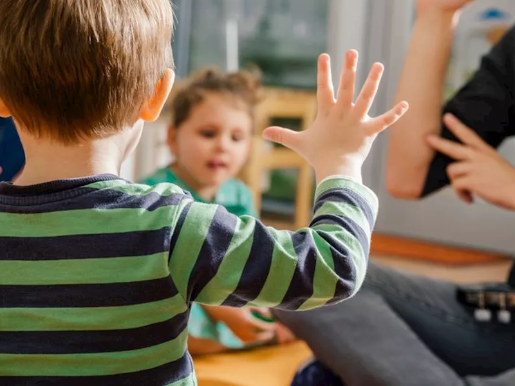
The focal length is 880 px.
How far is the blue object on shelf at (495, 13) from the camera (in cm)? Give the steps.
Opposite edges: (479, 15), (507, 14)
Real size ~ 10.2 cm
Size in the image = sqrt((507 - 479)**2 + (15 - 14)**2) = 28 px
Distance from the camera = focal length * real size / size in the image = 880 * 10.2 / 28 = 320.6 cm
